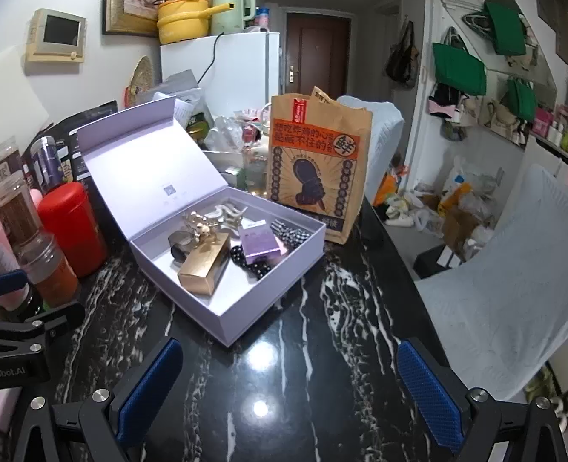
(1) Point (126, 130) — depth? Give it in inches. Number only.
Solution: 17.0
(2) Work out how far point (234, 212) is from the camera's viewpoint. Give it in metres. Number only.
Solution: 0.462
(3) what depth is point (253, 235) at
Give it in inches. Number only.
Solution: 15.8
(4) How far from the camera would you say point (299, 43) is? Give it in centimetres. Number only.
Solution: 308.0
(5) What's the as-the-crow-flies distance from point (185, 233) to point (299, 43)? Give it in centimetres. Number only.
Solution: 383.9
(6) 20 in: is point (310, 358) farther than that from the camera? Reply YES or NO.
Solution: NO.
